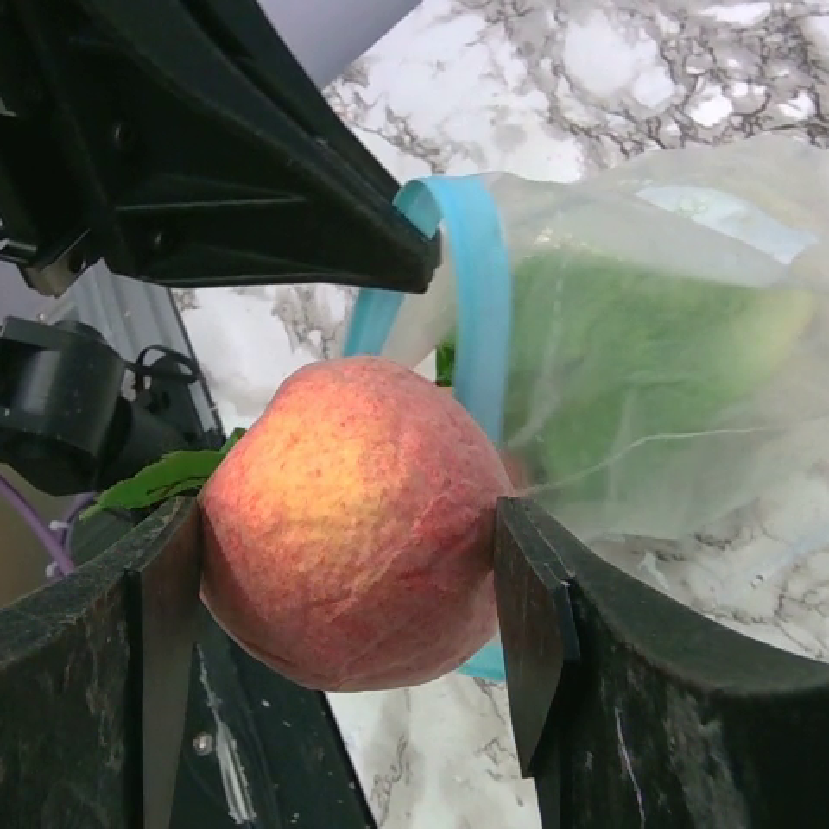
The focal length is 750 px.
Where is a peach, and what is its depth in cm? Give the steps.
Location: (349, 493)
Edge pixels: (354, 358), (354, 689)
Apparent span = 689 - 358 = 331 px
Actual span ≈ 6.4 cm
Depth = focal length * actual span / apparent span = 750 * 6.4 / 331 = 14.5 cm
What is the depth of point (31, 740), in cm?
6.8
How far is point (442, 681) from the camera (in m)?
0.364
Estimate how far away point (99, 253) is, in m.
0.199
